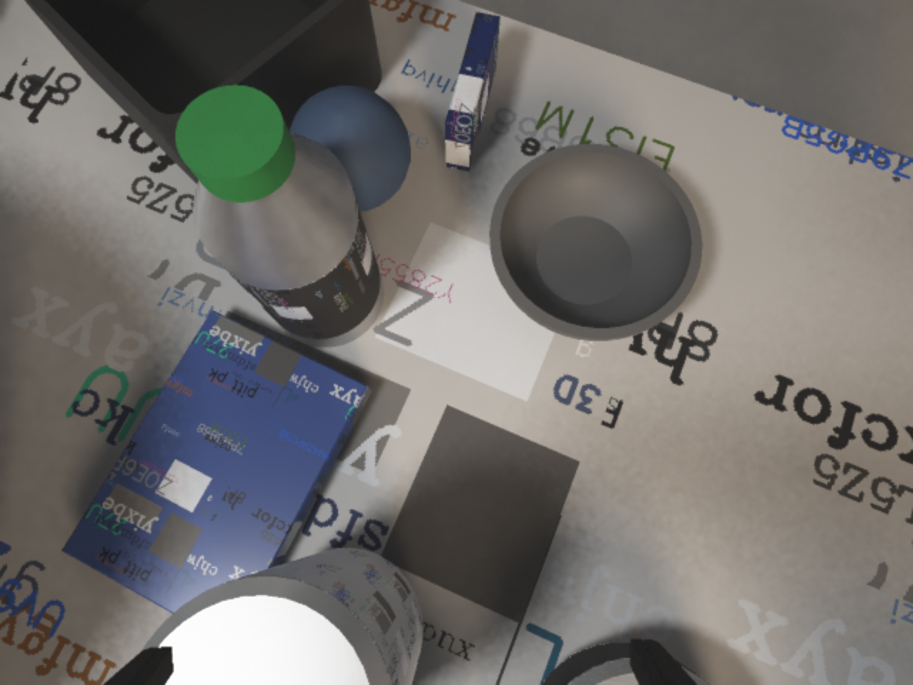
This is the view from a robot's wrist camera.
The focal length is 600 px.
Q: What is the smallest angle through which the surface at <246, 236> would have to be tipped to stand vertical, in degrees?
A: 28
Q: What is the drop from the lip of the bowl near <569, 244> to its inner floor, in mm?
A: 26
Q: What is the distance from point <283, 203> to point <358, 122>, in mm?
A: 91
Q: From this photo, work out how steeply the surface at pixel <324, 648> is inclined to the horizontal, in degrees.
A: 0
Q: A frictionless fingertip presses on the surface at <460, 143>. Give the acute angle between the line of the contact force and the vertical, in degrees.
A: 90
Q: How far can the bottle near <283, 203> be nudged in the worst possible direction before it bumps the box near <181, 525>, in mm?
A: 6
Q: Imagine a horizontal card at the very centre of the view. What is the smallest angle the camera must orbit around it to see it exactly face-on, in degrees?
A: 15
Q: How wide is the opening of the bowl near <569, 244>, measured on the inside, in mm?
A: 85
